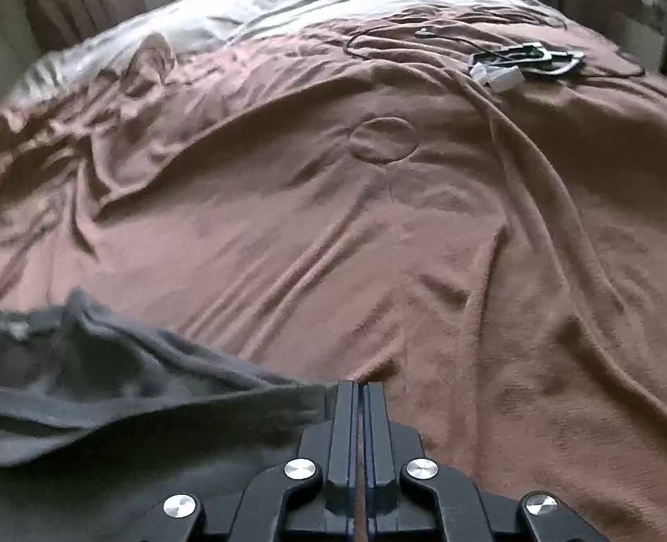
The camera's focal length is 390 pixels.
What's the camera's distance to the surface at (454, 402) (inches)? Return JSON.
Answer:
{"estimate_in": 7.7}
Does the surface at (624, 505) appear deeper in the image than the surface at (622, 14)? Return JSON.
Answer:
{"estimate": false}
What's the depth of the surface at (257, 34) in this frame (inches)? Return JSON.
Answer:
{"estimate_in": 28.8}
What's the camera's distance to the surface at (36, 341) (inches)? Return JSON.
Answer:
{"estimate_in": 10.7}
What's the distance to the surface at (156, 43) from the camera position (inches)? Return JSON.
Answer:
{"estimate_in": 23.7}
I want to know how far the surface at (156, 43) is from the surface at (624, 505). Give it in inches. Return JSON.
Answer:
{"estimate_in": 33.6}
